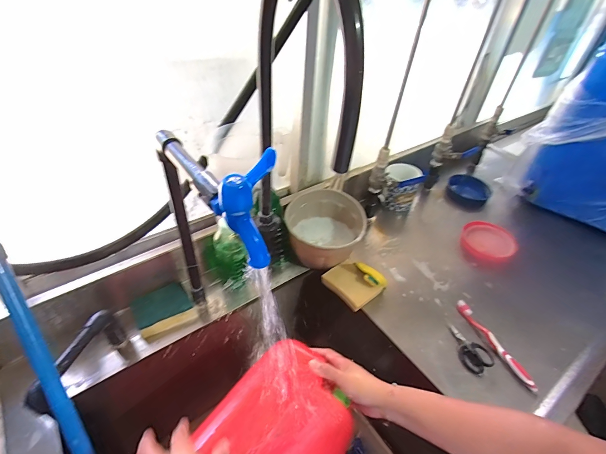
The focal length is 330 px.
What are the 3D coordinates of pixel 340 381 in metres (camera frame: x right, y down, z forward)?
(0.055, 0.230, 0.494)

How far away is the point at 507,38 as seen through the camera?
0.98 meters

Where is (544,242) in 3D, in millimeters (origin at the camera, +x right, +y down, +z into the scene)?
(706, 46, 969)

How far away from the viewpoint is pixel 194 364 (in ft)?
2.78

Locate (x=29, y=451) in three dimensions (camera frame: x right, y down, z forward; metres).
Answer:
(-0.383, 0.315, 0.464)

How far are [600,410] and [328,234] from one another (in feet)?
4.95

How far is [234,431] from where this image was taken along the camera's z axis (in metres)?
0.44

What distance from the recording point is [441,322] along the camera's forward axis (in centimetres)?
66.8

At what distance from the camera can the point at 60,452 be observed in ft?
1.52

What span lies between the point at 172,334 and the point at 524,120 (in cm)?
145.3

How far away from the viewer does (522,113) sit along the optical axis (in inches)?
58.65

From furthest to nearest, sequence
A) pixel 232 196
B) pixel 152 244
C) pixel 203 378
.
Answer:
pixel 203 378 → pixel 152 244 → pixel 232 196

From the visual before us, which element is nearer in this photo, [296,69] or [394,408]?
[394,408]

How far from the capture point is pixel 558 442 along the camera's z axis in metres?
0.36

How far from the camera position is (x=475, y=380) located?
582 mm

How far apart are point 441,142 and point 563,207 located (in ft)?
1.24

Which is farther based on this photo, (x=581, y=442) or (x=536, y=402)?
(x=536, y=402)

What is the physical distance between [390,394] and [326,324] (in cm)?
50.8

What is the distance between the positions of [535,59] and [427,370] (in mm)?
1169

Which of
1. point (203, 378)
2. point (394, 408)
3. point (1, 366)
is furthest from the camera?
point (203, 378)

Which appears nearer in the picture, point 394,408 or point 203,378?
point 394,408

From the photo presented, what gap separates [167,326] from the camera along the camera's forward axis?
61.2 centimetres

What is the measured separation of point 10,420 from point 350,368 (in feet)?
1.66
